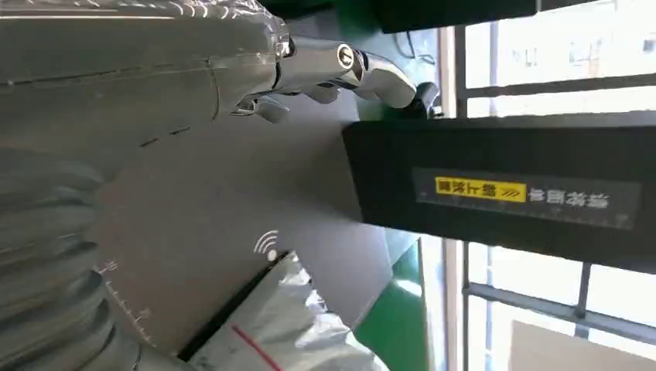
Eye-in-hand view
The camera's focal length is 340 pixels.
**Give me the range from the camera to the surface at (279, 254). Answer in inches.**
7.2 inches

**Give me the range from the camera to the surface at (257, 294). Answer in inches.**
6.6 inches

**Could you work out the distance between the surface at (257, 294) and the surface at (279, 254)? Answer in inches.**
0.9 inches

